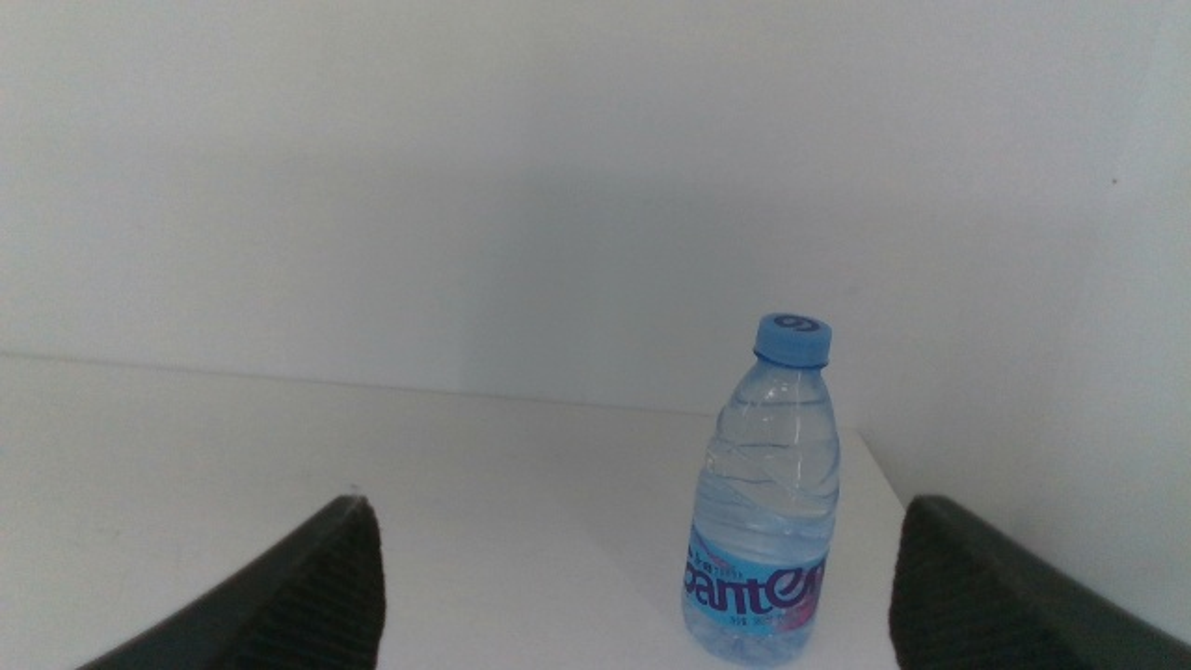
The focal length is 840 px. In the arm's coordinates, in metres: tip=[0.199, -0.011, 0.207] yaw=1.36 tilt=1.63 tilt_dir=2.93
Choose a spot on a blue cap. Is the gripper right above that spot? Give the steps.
Blue cap: at (791, 335)
Where the gripper would land: below the image
Gap right in the image: about 0.081 m
Gap up in the image: about 0.243 m
Image right, in the arm's axes = (cos(yaw), sin(yaw)) = (cos(1.36), sin(1.36)) = (0.209, 0.978)
Image up, in the arm's axes = (-sin(yaw), cos(yaw)) = (-0.978, 0.209)
Move = gap right * image right + gap up * image up = 0.081 * (0.209, 0.978) + 0.243 * (-0.978, 0.209) = (-0.221, 0.130) m
Target = tip + move = (0.199, -0.011) + (-0.221, 0.130) = (-0.022, 0.119) m
Distance to move = sqrt((-0.221)^2 + 0.130^2) = 0.256 m
Lined up (within 0.02 m)? 0.256 >= 0.02, so no
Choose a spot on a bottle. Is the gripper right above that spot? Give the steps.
Bottle: at (767, 494)
Where the gripper would land: below the image
Gap right in the image: about 0.080 m
Gap up in the image: about 0.239 m
Image right, in the arm's axes = (cos(yaw), sin(yaw)) = (cos(1.36), sin(1.36)) = (0.209, 0.978)
Image up, in the arm's axes = (-sin(yaw), cos(yaw)) = (-0.978, 0.209)
Move = gap right * image right + gap up * image up = 0.080 * (0.209, 0.978) + 0.239 * (-0.978, 0.209) = (-0.217, 0.128) m
Target = tip + move = (0.199, -0.011) + (-0.217, 0.128) = (-0.018, 0.117) m
Distance to move = sqrt((-0.217)^2 + 0.128^2) = 0.252 m
Lined up (within 0.02 m)? 0.252 >= 0.02, so no
